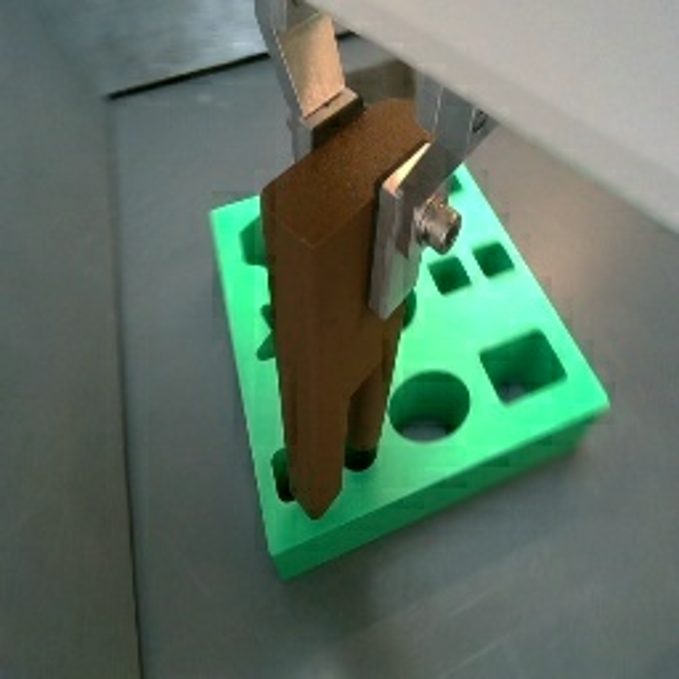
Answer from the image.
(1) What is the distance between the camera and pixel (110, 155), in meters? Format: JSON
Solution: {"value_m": 0.476}
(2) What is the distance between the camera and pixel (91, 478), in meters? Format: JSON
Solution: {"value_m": 0.277}
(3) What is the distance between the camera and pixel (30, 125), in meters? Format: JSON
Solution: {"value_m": 0.389}
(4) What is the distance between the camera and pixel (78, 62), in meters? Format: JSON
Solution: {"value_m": 0.514}
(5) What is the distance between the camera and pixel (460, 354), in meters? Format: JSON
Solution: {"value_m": 0.289}
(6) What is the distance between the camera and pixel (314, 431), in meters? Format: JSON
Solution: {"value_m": 0.170}
